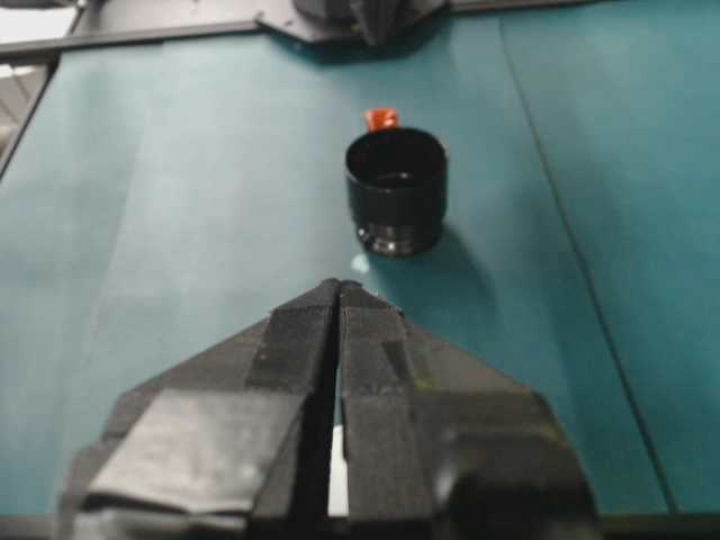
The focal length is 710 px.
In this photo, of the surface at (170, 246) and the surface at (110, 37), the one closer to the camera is the surface at (170, 246).
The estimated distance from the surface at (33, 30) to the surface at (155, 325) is 54.1 cm.
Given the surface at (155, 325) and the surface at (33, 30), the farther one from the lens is the surface at (33, 30).
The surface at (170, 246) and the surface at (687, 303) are 37.0 cm apart.
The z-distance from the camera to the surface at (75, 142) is 64.5 cm.
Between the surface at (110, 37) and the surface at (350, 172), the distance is 45.6 cm.
